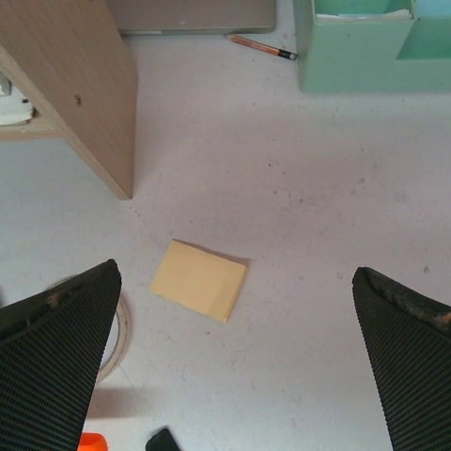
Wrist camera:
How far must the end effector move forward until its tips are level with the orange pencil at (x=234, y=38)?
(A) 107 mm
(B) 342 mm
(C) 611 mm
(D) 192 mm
(B)
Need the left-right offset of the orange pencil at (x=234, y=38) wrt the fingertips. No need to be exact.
9 mm left
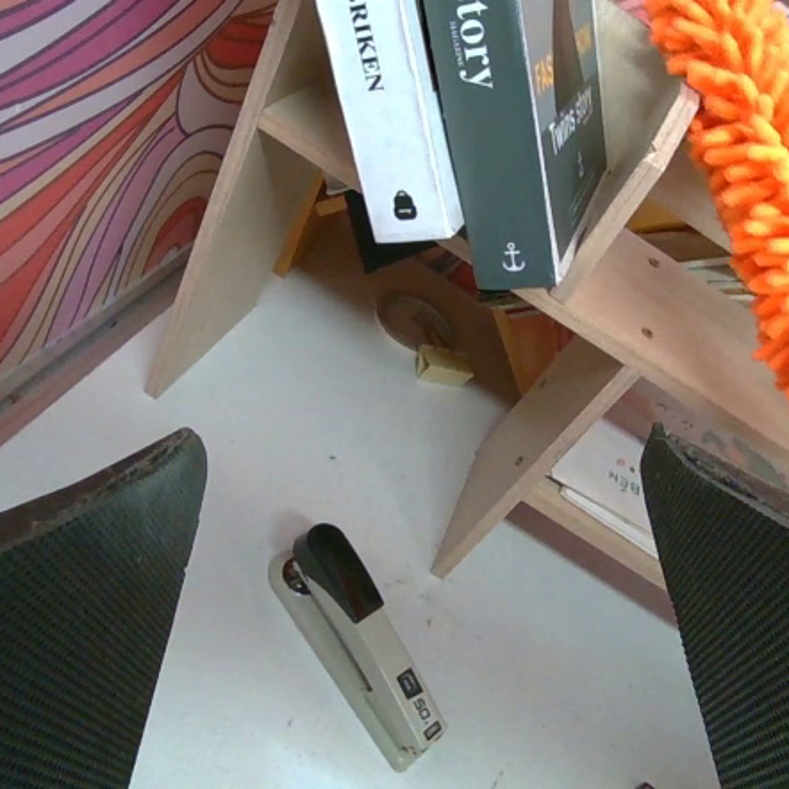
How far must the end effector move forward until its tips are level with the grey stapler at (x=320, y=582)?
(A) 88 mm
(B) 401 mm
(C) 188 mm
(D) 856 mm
(A)
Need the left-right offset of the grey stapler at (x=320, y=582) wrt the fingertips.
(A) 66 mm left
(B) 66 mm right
(A)
